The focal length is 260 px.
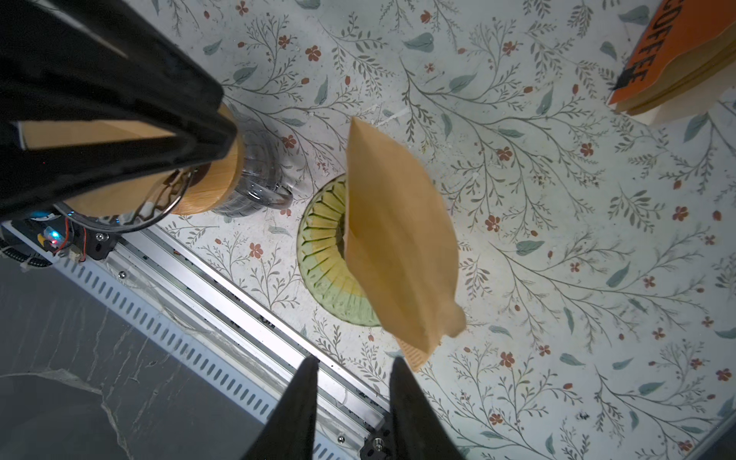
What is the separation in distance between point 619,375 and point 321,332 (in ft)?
1.227

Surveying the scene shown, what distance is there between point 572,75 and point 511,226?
166 mm

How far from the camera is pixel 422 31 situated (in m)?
0.286

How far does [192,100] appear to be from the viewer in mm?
75

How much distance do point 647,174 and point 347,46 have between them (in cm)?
36.4

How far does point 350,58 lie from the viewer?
293 millimetres

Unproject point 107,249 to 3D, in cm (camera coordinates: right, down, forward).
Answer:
(-31.5, 3.0, 32.7)

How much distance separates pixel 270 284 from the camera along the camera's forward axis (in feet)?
1.081

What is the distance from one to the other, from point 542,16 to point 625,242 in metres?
0.257

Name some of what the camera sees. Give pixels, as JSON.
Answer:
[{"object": "pack", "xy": [677, 59]}, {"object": "filter", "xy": [398, 239]}]

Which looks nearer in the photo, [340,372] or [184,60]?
[184,60]

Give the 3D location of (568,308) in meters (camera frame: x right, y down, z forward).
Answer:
(0.259, 0.096, 0.312)

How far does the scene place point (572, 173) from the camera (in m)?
0.294

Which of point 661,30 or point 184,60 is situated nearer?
point 184,60

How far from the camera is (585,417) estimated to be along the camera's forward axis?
32.7cm

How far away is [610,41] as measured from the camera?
0.907ft

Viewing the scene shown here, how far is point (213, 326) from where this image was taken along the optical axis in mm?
339

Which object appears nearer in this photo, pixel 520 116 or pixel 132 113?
pixel 132 113
